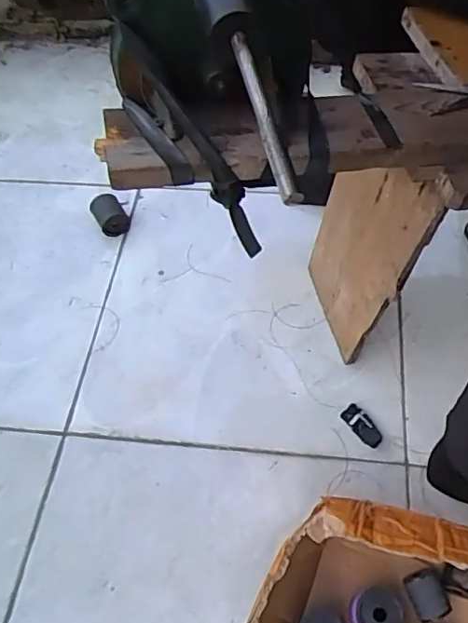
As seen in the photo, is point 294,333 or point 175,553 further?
point 294,333

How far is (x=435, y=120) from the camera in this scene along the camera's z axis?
414mm

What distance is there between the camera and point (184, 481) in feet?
2.059

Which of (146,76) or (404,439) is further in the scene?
(404,439)

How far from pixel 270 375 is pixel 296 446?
9.3 centimetres

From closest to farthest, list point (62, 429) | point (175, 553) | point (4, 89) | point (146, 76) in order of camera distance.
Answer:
point (146, 76) < point (175, 553) < point (62, 429) < point (4, 89)

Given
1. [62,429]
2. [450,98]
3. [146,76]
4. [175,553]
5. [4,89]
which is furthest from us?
[4,89]

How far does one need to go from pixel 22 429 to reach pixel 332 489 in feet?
1.221

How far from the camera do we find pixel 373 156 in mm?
392

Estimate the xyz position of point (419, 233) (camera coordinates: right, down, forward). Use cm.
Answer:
(16.0, -6.7, 45.8)

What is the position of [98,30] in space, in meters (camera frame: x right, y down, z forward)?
(-0.272, -0.566, 1.073)

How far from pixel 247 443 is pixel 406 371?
0.217 m

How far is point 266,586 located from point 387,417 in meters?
0.251

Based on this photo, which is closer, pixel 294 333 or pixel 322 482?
pixel 322 482

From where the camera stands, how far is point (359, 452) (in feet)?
2.052

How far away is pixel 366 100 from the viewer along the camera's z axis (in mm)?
414

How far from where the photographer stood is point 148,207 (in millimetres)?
856

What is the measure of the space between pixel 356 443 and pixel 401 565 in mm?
129

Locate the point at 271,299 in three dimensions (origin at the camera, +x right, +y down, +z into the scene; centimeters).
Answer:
(5.2, -1.7, 74.6)

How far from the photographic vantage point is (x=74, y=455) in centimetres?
65.8

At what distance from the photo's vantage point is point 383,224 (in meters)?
0.523

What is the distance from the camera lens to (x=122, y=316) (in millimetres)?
754

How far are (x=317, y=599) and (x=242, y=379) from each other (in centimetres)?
25.1
